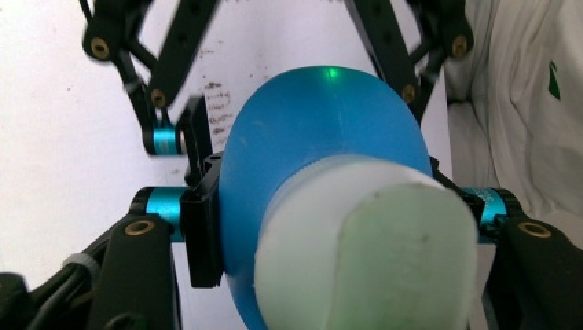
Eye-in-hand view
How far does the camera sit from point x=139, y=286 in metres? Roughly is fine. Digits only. 0.06
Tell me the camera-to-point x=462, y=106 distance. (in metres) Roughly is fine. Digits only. 0.48
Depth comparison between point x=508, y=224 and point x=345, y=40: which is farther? point x=345, y=40
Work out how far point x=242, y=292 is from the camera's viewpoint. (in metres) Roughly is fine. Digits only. 0.09
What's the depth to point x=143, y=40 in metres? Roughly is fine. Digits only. 0.29
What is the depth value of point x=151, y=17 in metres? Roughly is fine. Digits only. 0.29
